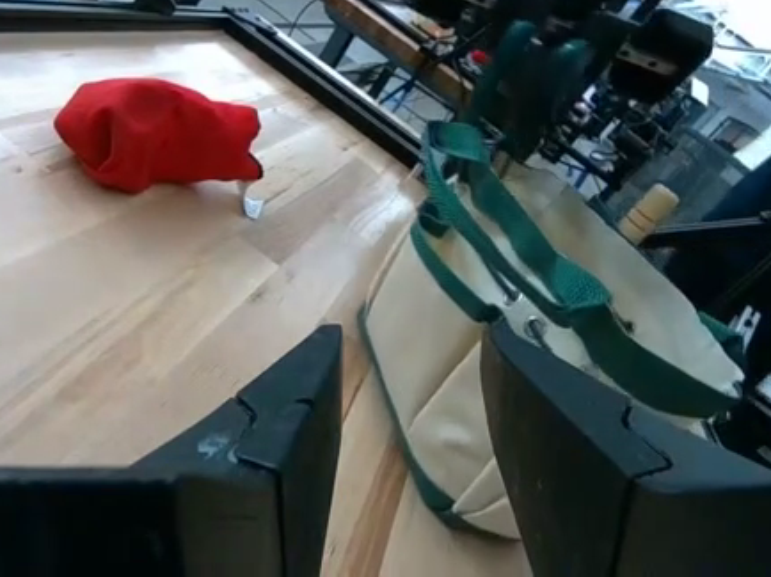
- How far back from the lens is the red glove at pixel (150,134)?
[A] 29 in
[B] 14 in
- B
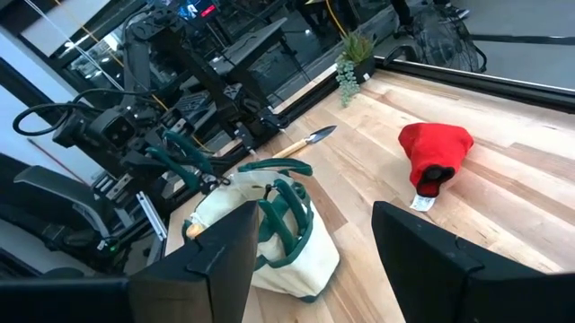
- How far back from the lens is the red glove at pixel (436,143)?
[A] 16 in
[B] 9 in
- A
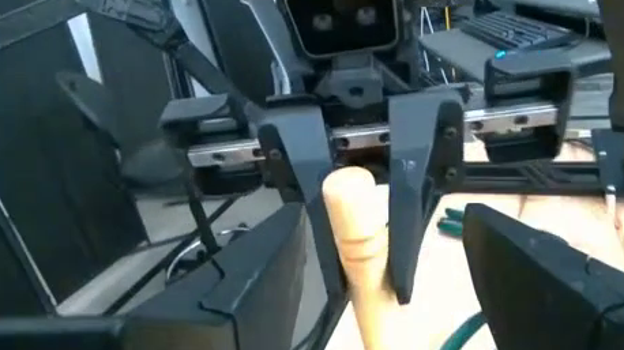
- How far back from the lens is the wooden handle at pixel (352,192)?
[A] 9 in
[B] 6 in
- B
